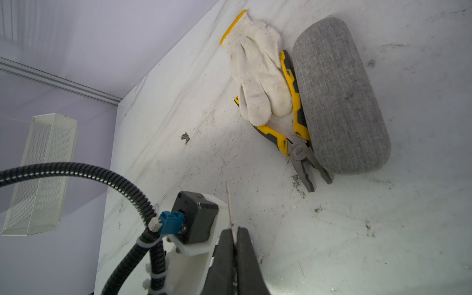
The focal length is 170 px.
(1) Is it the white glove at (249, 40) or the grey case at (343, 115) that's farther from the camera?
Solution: The white glove, it's more distant.
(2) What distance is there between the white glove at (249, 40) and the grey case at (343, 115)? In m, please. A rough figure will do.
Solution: The distance is about 0.20 metres.
